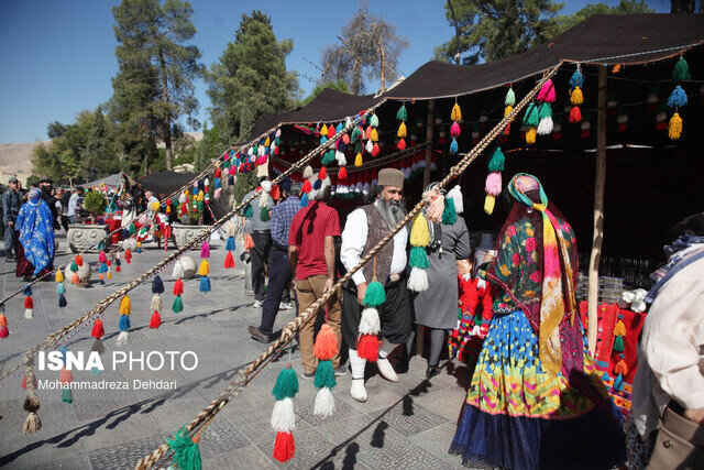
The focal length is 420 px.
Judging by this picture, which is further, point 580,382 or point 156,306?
point 156,306

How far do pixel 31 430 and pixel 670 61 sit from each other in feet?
17.8

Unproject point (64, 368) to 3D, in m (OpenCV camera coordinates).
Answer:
(-1.99, 0.92, 2.88)

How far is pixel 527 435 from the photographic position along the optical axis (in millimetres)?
2686

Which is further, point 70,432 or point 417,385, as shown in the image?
point 417,385

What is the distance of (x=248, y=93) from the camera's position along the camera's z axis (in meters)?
28.5

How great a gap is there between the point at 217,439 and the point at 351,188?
490 centimetres

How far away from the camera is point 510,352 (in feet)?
9.40

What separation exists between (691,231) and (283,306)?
5.84 metres

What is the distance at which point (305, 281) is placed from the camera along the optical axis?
4172 mm

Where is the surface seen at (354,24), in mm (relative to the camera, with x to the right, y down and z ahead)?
(134, -10248, 20344)

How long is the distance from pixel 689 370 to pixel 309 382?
3.17m

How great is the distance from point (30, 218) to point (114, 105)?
1223 inches

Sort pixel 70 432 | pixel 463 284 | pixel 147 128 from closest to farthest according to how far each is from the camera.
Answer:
pixel 70 432 < pixel 463 284 < pixel 147 128

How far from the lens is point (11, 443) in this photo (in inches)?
113

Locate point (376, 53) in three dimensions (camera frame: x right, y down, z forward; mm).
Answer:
(1194, -8758, 20125)

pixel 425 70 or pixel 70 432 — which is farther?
pixel 425 70

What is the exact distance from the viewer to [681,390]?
1.51 m

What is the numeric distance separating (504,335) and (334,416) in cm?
153

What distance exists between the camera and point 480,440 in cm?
280

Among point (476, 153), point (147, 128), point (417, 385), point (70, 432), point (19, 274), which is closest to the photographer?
point (476, 153)

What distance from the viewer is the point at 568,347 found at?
2818 millimetres

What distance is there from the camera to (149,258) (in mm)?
11969
